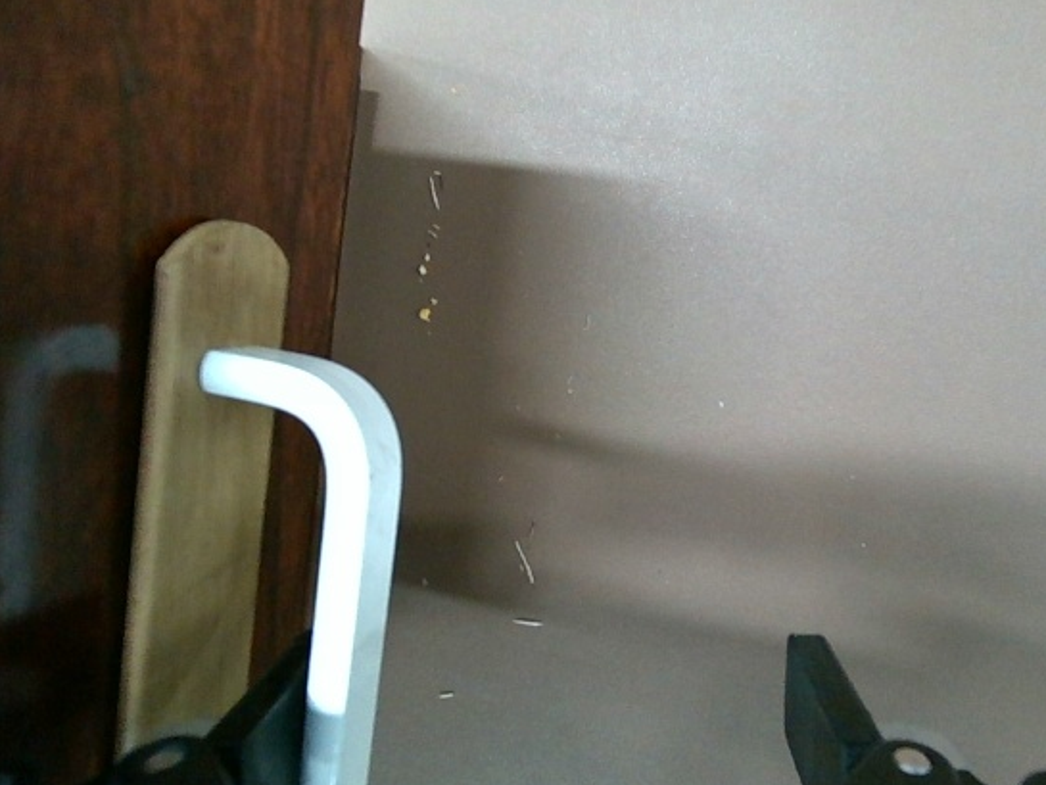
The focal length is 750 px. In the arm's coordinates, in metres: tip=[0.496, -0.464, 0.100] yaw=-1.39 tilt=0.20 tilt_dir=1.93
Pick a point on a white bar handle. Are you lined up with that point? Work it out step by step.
White bar handle: pixel (348, 417)
Where the gripper would land: (646, 501)
Offset right in the image ≈ -0.024 m
Offset up in the image ≈ 0.060 m
Image right, in the arm's axes = (cos(yaw), sin(yaw)) = (cos(-1.39), sin(-1.39)) = (0.180, -0.984)
Image up, in the arm's axes = (-sin(yaw), cos(yaw)) = (0.984, 0.180)
Move = offset right × image right + offset up × image up = -0.024 × (0.180, -0.984) + 0.060 × (0.984, 0.180) = (0.055, 0.034) m
Goal = tip + move = (0.496, -0.464) + (0.055, 0.034) = (0.551, -0.430) m
Length of the move = √(0.055² + 0.034²) = 0.065 m
Lined up (within 0.02 m)? 0.065 ≥ 0.02, so no
